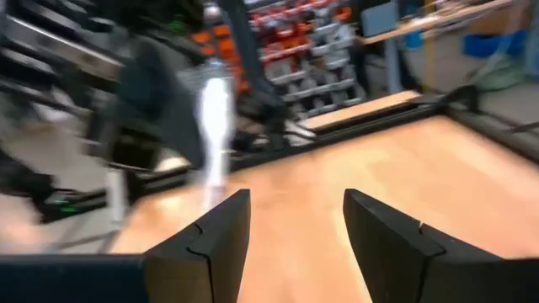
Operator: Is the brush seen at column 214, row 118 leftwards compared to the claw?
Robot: Yes.
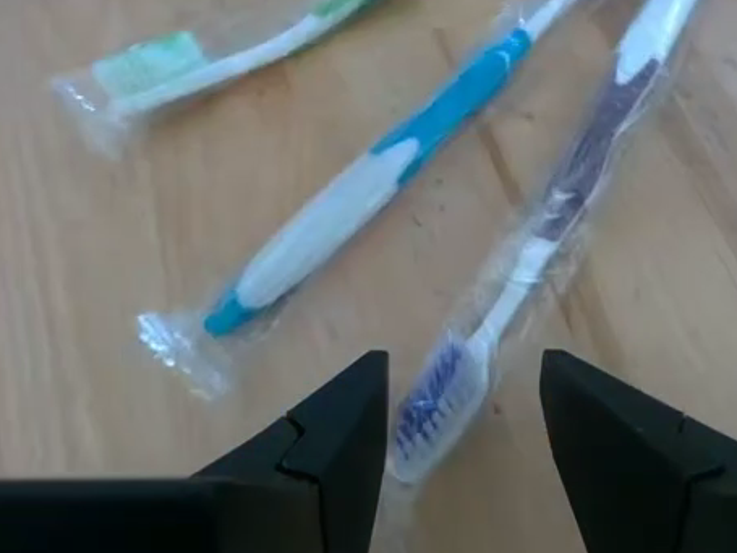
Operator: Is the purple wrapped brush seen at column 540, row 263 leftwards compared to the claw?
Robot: No.
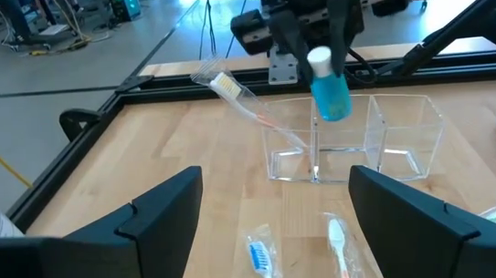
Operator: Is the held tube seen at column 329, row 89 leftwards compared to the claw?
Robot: No.
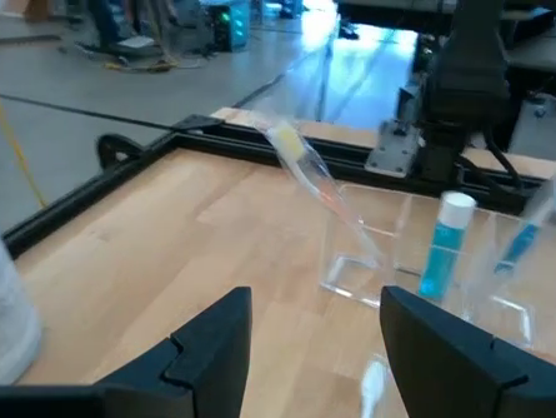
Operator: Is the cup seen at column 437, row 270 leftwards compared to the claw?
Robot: No.
